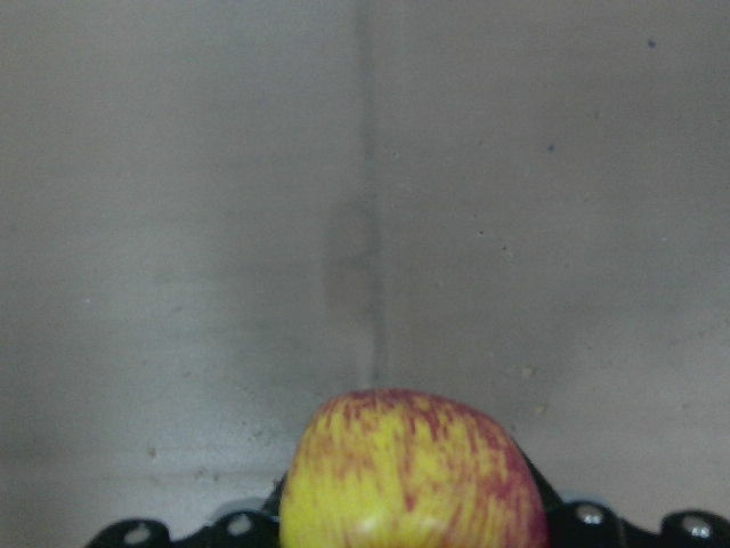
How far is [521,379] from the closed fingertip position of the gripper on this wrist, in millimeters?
50

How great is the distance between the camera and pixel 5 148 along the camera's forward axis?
182mm

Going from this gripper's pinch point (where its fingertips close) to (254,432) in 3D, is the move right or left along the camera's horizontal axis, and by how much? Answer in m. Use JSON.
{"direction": "left", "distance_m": 0.052}

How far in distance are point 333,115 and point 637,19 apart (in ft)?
0.339

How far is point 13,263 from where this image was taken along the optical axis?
0.605 feet

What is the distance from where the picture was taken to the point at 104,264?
18.3 cm

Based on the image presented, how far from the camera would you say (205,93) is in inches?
7.00

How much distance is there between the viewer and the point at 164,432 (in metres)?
0.185

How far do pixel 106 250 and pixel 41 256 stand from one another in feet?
0.078

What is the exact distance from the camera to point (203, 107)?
178mm

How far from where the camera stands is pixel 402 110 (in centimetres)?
17.5

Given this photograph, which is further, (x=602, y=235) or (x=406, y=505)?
(x=602, y=235)

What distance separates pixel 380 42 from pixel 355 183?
47mm

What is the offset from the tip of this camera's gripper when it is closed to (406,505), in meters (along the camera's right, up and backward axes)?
(-0.004, 0.013, 0.054)

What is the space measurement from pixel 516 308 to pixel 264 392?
9.1 cm

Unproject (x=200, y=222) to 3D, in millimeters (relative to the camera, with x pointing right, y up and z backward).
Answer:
(-59, 17, -180)

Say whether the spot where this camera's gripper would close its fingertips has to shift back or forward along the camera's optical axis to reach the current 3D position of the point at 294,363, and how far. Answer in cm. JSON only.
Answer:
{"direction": "forward", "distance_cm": 2.2}

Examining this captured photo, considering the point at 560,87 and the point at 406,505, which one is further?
the point at 560,87

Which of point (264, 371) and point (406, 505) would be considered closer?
point (406, 505)

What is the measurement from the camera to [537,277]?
176mm

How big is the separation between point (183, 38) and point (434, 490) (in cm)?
16.1

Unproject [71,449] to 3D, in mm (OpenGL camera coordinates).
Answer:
(-107, -64, -187)

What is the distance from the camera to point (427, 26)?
173 millimetres

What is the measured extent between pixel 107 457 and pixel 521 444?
14.5cm

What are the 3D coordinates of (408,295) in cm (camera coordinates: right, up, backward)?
(1.2, -0.8, -17.8)
